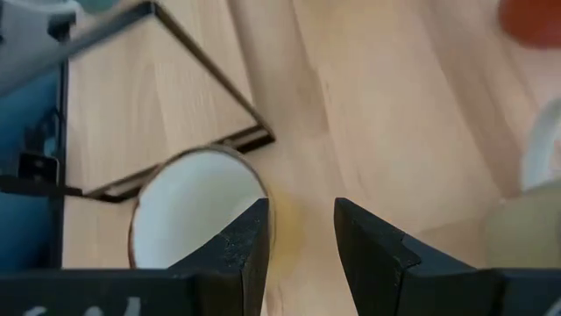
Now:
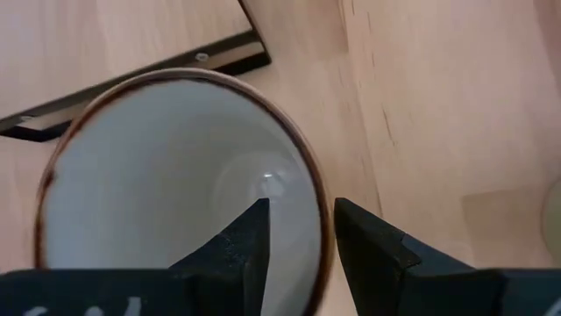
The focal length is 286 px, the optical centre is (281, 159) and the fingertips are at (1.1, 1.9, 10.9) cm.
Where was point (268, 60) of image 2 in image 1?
[272, 139]
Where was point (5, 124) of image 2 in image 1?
[100, 191]
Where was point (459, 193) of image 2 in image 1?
[419, 227]
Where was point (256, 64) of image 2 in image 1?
[263, 142]
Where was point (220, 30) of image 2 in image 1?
[238, 125]
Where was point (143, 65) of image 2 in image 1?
[190, 148]
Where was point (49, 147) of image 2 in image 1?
[121, 206]
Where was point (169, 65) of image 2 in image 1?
[203, 145]
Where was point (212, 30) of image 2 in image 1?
[233, 125]
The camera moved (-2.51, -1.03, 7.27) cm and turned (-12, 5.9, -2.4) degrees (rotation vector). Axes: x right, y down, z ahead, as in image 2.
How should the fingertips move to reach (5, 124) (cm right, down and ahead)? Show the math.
Match in image 1: (100, 191)
Lens distortion: small
Without the rotation = (100, 191) rotated by (12, -5.9, 2.4) degrees = (55, 122)
Parallax in x = 55 − 5 = 50 px
Pixels from centre = 55 − 281 = -226 px
Depth = (focal length × move right − pixels from centre × move ahead) / parallax = (286 × (-2.51) − (-226) × 7.27) / 50 = (-717.86 − (-1643.02)) / 50 = 925.16 / 50 = 18.5 cm
Right of the camera ≈ -18.1 cm
Down from the camera ≈ -2.3 cm
From the fingertips = (right, down, depth) − fingertips = (-18.1, -2.3, 18.5) − (1.1, 1.9, 10.9) = (-19.2, -4.2, 7.6) cm
Would closing now pinch that exact spot? no
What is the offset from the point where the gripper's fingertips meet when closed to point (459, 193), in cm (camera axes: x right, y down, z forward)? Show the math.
Match in image 1: (419, 227)
Lens distortion: small
Without the rotation = (419, 227) rotated by (12, -5.9, 2.4) degrees = (379, 169)
Parallax in x = 379 − 459 = -80 px
Pixels from centre = 379 − 281 = 98 px
Depth = (focal length × move right − pixels from centre × move ahead) / parallax = (286 × (-2.51) − 98 × 7.27) / (-80) = (-717.86 − 712.46) / (-80) = -1430.32 / (-80) = 17.9 cm
Right of the camera ≈ 11.3 cm
Down from the camera ≈ 2.2 cm
From the fingertips = (right, down, depth) − fingertips = (11.3, 2.2, 17.9) − (1.1, 1.9, 10.9) = (10.2, 0.3, 7.0) cm
Would closing now pinch that exact spot? no
